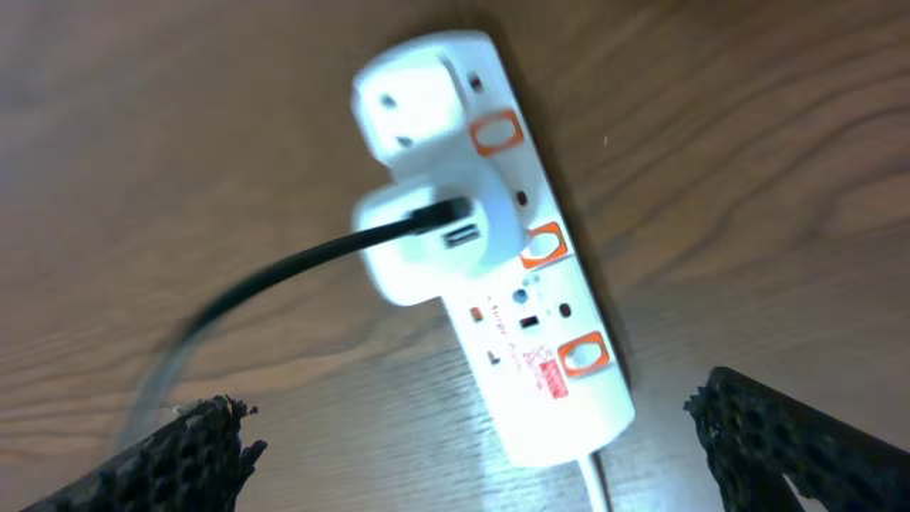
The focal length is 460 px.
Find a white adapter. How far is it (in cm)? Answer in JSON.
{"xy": [437, 113], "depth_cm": 19.9}
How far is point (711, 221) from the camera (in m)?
0.206
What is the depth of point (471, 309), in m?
0.221
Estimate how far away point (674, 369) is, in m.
0.223
